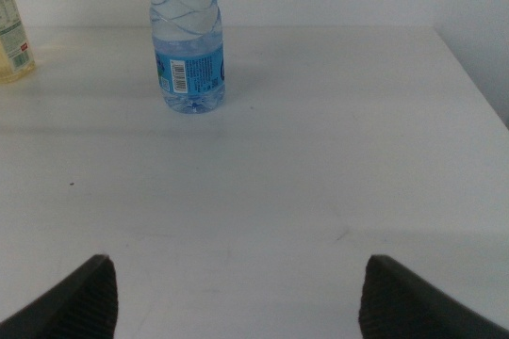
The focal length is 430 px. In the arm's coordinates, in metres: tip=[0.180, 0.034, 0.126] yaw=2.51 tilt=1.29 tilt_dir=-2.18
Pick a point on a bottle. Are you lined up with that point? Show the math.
Bottle: pixel (185, 19)
Going straight down, the gripper lands: below the image
Gap right in the image ≈ -0.038 m
Gap up in the image ≈ 0.294 m
Image right, in the arm's axes = (cos(yaw), sin(yaw)) = (cos(2.51), sin(2.51)) = (-0.807, 0.590)
Image up, in the arm's axes = (-sin(yaw), cos(yaw)) = (-0.590, -0.807)
Move = gap right × image right + gap up × image up = -0.038 × (-0.807, 0.590) + 0.294 × (-0.590, -0.807) = (-0.143, -0.260) m
Goal = tip + move = (0.180, 0.034) + (-0.143, -0.260) = (0.037, -0.226) m
Distance to move = √((-0.143)² + (-0.260)²) = 0.297 m
Lined up (within 0.02 m)? 0.297 ≥ 0.02, so no
